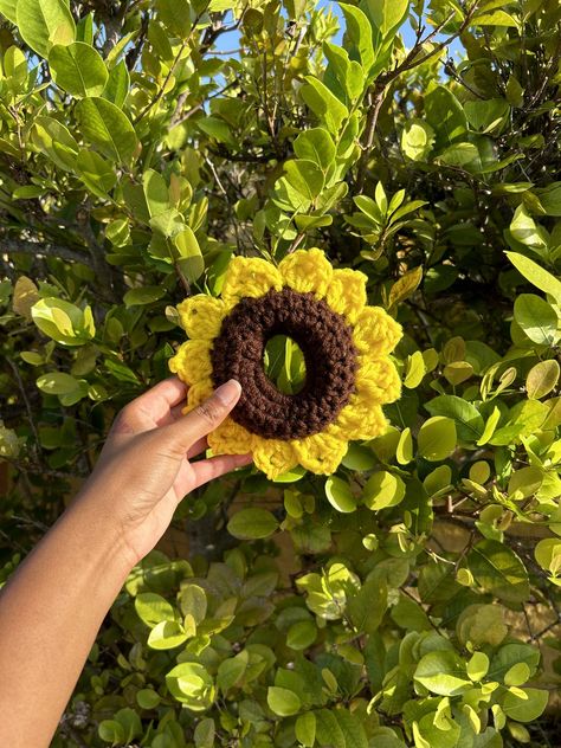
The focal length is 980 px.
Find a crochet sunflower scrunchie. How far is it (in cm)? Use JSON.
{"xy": [323, 347], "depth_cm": 60.4}
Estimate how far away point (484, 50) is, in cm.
70.4
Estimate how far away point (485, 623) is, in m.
0.632
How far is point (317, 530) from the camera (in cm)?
69.3
